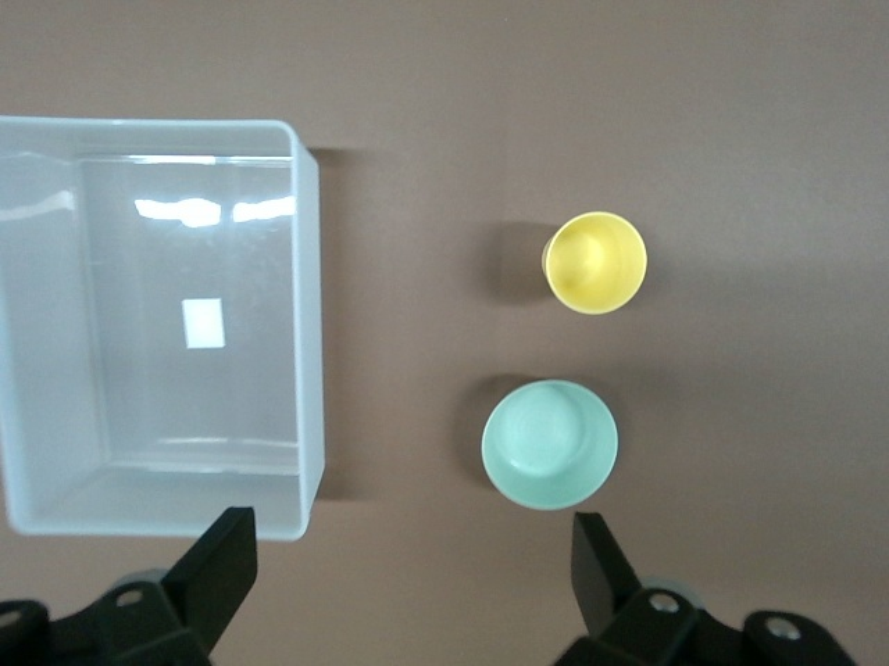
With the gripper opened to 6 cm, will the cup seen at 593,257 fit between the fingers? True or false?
false

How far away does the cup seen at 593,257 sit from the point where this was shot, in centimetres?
48

